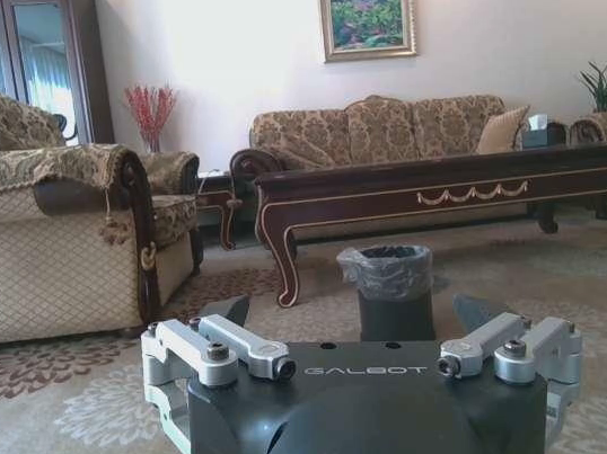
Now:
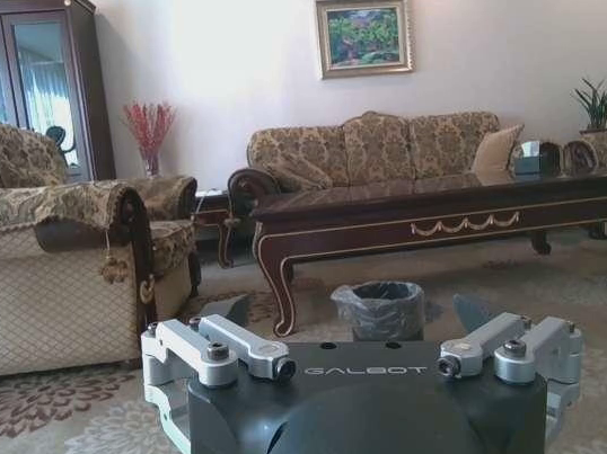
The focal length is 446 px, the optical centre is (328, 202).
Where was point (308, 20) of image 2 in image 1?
[311, 3]
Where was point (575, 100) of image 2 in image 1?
[582, 83]
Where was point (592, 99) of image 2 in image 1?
[598, 83]
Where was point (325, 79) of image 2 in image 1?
[328, 63]
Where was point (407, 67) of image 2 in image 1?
[411, 50]
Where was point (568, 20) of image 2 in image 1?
[573, 3]
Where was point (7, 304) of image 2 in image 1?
[5, 270]
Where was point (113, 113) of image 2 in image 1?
[114, 97]
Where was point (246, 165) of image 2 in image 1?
[248, 147]
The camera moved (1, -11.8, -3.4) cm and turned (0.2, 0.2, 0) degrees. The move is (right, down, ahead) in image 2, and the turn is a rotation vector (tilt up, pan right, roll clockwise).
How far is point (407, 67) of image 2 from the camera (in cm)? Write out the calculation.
Same point in image 1: (411, 50)
Lens distortion: small
Corrected for the turn = (411, 50) rotated by (-0.2, -0.2, 0) degrees = (409, 52)
Disparity in y = 52 - 67 = -15 px
Pixels from centre = 52 - 202 = -150 px
Depth = (focal length · move down - pixels from centre · move ahead) / disparity = (446 · (-11.8) - (-150) · (-3.4)) / (-15) = (-5262.8 - 510) / (-15) = -5772.8 / (-15) = 384.9 cm
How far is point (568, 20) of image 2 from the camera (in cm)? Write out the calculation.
Same point in image 1: (573, 3)
Lens distortion: small
Corrected for the turn = (573, 3) rotated by (-0.2, -0.2, 0) degrees = (571, 5)
Disparity in y = 5 - 20 = -15 px
Pixels from centre = 5 - 202 = -197 px
Depth = (focal length · move down - pixels from centre · move ahead) / disparity = (446 · (-11.8) - (-197) · (-3.4)) / (-15) = (-5262.8 - 669.8) / (-15) = -5932.6 / (-15) = 395.5 cm
